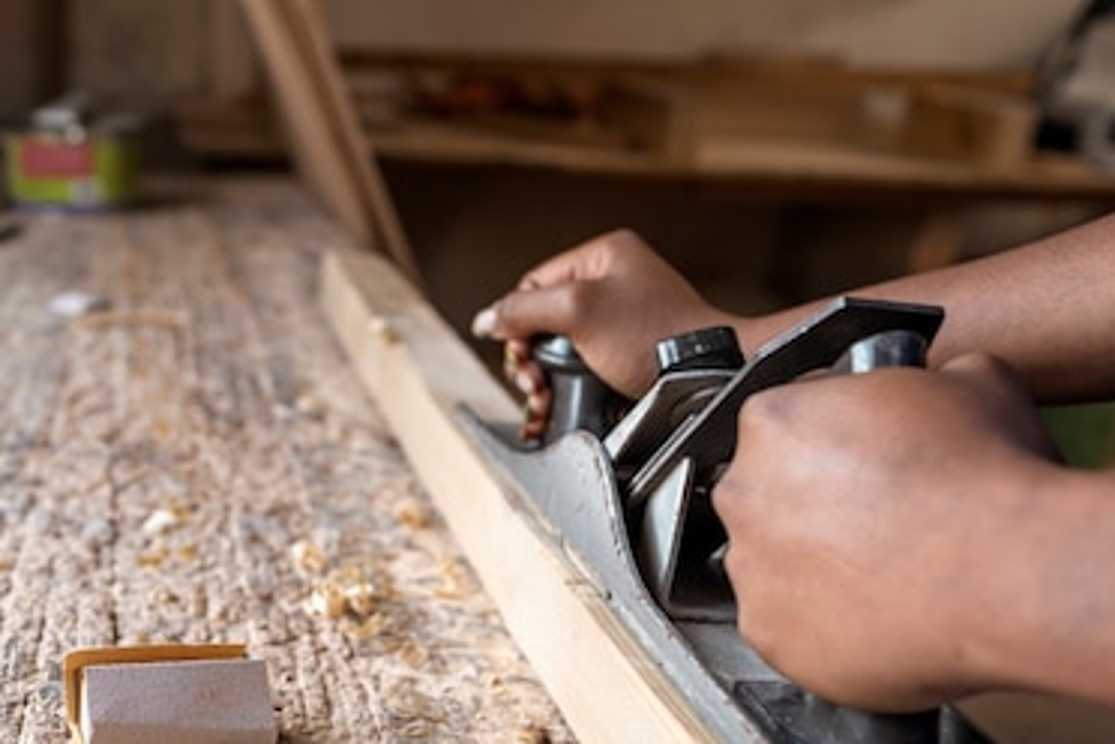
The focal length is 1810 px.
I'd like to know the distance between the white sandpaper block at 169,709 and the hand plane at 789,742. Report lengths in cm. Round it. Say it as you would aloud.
seventeen centimetres
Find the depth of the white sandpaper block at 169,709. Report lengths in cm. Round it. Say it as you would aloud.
fifty-three centimetres
